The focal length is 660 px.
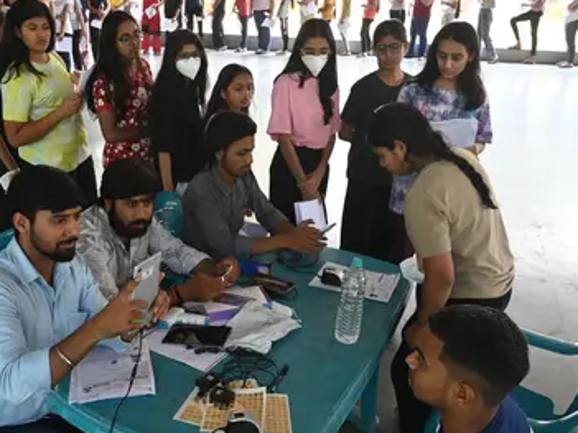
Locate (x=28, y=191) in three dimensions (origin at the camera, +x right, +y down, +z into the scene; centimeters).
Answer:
(-73, -7, 182)

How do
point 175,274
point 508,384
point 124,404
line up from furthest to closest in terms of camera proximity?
point 175,274 → point 124,404 → point 508,384

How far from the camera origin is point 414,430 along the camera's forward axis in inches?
95.3

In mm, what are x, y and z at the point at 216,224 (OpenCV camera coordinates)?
(-302, 34, 2708)

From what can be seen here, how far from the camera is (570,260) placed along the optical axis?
182 inches

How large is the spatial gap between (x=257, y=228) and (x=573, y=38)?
10687 millimetres

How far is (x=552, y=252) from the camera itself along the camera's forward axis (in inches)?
186

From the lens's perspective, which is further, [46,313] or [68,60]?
[68,60]

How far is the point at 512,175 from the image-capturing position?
6318 millimetres

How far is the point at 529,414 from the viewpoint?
2361mm

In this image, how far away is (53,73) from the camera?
323 cm

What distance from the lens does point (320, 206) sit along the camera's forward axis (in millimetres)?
3067

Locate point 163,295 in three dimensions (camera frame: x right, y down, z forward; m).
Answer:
(-0.41, 0.26, 2.12)

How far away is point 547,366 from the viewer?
3.42 m

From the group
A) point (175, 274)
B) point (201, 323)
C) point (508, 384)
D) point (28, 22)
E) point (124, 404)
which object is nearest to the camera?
point (508, 384)

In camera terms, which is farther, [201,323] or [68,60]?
[68,60]

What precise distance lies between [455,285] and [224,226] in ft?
3.13

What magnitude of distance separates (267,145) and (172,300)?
4790 mm

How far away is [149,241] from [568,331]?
248 cm

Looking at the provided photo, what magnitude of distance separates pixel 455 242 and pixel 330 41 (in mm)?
1664

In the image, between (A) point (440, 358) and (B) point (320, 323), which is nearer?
(A) point (440, 358)

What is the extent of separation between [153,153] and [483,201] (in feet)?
6.06

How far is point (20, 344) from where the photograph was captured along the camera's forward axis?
1.76m
